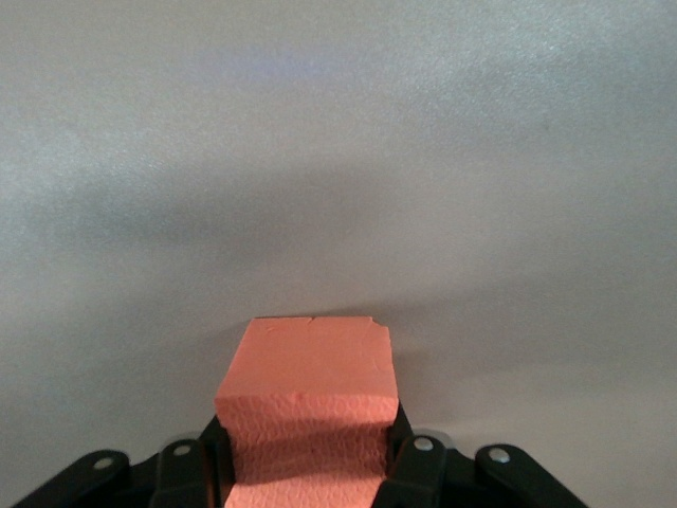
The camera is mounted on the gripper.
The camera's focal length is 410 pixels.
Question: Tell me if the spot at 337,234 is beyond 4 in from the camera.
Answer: Yes

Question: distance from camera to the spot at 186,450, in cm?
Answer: It's about 11.2 cm away.

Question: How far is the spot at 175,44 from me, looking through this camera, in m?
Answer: About 0.149 m.

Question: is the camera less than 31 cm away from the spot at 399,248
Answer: Yes

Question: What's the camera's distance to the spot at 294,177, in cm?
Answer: Around 16.2 cm.

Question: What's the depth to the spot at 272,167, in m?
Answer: Roughly 0.161 m.

